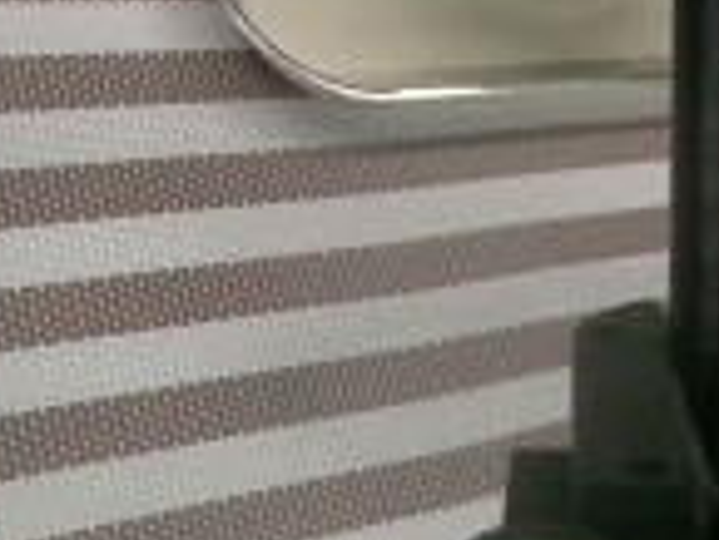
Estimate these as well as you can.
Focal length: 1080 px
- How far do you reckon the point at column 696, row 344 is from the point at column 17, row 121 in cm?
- Approximately 16.0 centimeters.
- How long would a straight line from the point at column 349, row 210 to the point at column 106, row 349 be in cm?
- Approximately 5.6 centimeters.
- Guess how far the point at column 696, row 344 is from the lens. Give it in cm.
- Approximately 9.2 centimeters.
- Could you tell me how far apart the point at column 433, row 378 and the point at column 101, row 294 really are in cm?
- Approximately 6.6 centimeters.
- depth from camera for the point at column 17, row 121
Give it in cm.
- Approximately 21.8 centimeters.
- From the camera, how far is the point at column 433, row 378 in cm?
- Approximately 22.5 centimeters.
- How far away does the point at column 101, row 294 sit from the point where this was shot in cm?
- Approximately 21.3 centimeters.
